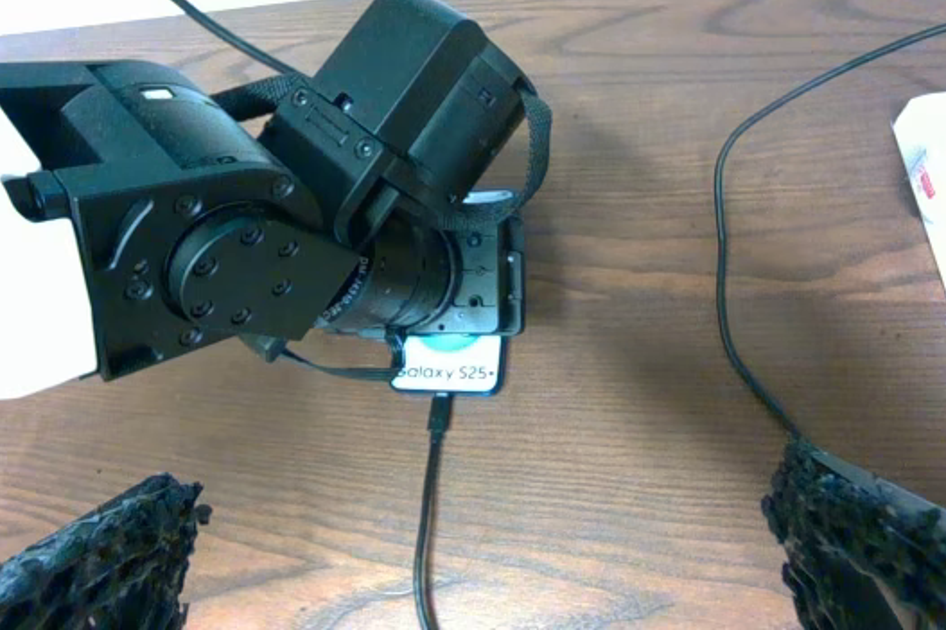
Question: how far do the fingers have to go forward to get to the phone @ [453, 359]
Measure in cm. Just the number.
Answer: 25.8

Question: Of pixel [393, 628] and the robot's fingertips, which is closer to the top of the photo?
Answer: the robot's fingertips

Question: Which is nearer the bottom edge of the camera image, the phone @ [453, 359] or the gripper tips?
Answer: the gripper tips

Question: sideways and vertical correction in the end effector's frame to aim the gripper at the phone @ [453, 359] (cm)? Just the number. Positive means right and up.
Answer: [-0.7, -11.9]

